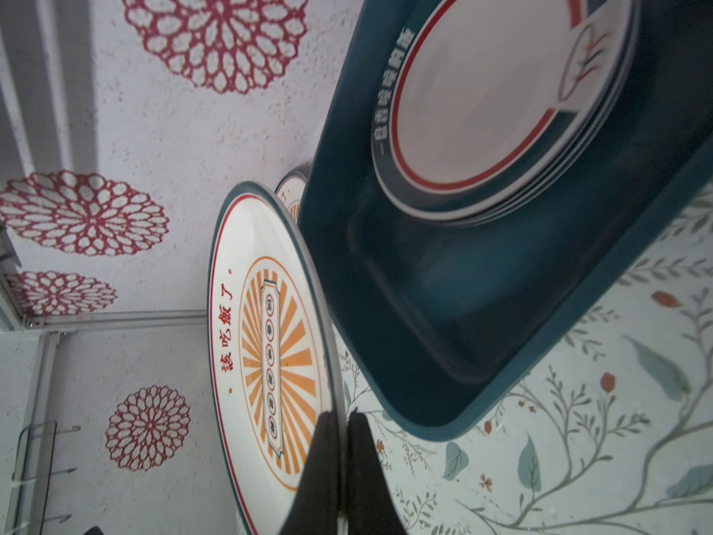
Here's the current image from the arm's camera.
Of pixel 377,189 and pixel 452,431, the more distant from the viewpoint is pixel 377,189.
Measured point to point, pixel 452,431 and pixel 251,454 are 0.114 m apart.
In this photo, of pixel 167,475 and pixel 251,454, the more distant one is pixel 167,475.
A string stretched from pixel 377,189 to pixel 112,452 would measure 0.793 m.
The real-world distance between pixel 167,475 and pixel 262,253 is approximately 0.807 m.
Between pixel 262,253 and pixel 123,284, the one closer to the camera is pixel 262,253.
